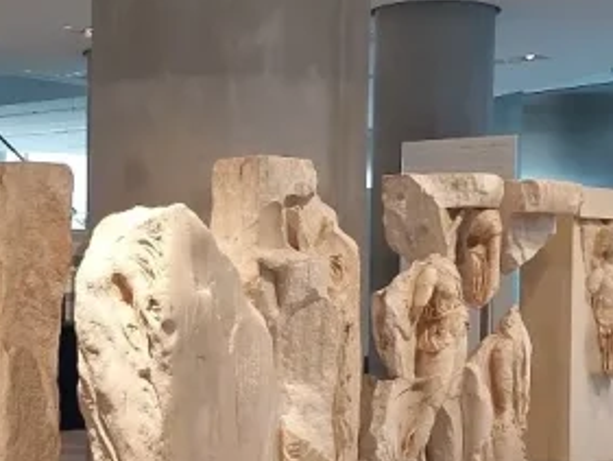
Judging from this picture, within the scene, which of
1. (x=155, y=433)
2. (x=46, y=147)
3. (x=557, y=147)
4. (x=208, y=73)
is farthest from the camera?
(x=557, y=147)

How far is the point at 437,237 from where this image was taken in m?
5.54

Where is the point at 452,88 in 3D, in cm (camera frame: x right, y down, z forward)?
(137, -133, 1387)

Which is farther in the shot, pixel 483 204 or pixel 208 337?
pixel 483 204

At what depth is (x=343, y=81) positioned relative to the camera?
568 centimetres

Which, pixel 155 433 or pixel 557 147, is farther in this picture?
pixel 557 147

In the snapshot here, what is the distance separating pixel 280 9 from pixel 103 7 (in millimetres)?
706

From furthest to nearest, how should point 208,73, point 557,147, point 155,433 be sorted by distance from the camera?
point 557,147 → point 208,73 → point 155,433

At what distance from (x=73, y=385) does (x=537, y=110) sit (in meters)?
15.0

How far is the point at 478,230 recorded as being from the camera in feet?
18.8

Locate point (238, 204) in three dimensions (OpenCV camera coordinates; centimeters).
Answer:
(-23, -9, 499)

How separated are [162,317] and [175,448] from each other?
0.39 m

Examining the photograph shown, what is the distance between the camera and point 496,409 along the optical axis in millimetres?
5668

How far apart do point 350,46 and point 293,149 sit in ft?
1.72

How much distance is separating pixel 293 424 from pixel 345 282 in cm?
62

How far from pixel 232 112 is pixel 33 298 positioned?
104 centimetres

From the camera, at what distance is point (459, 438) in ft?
18.1

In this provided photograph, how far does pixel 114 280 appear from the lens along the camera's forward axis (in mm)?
4472

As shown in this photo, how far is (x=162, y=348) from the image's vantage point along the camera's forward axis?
432cm

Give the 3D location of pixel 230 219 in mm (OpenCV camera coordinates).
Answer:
(-265, -37, 5001)

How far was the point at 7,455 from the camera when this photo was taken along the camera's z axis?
4.86 meters

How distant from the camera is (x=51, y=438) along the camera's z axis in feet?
16.2

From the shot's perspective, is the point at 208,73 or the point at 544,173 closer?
the point at 208,73
